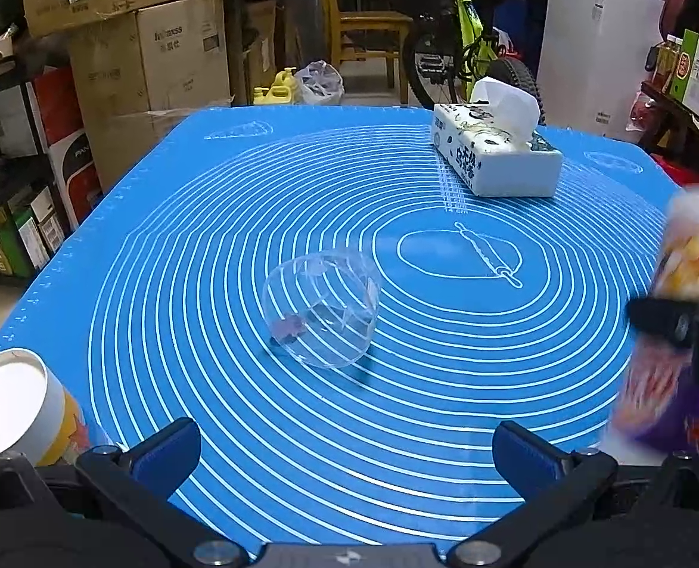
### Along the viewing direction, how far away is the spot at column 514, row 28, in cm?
approx. 190.2 cm

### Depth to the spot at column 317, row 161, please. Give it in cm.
approx. 44.5 cm

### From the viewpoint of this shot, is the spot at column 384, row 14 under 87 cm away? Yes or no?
no

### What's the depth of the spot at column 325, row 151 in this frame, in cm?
approx. 46.5 cm

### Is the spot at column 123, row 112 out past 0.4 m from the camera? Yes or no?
yes

